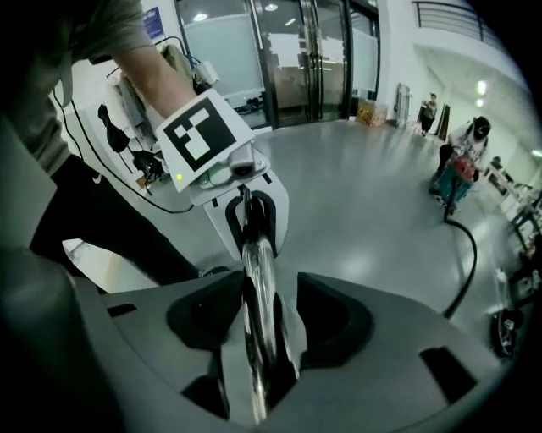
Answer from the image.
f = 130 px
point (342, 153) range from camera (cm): 126.6
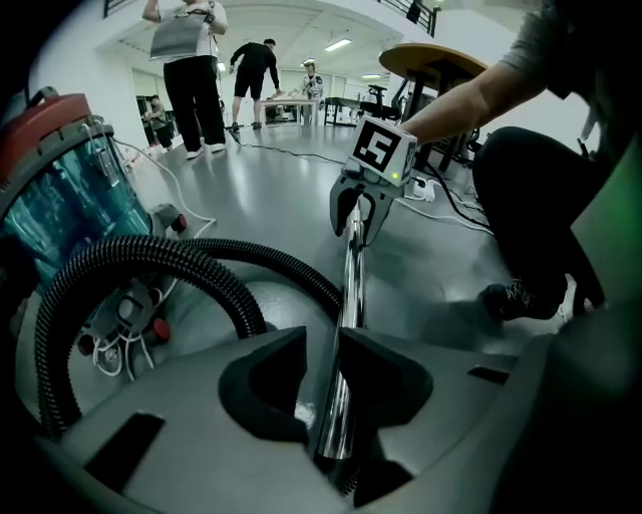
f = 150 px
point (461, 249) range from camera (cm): 40.8
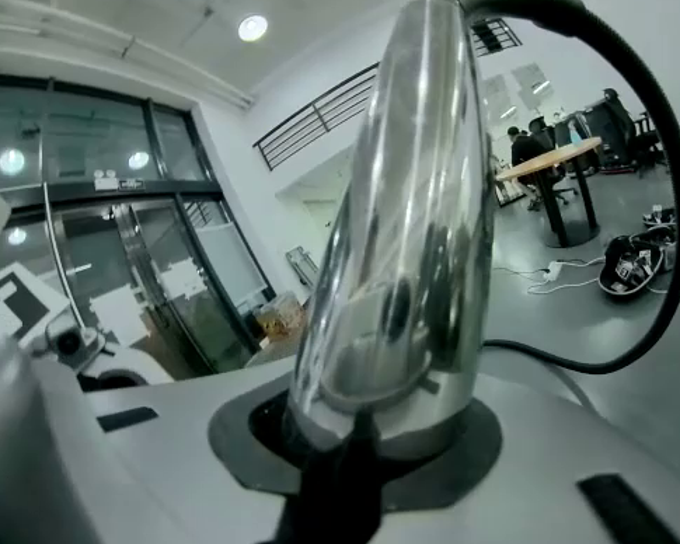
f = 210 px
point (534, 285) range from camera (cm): 120.9
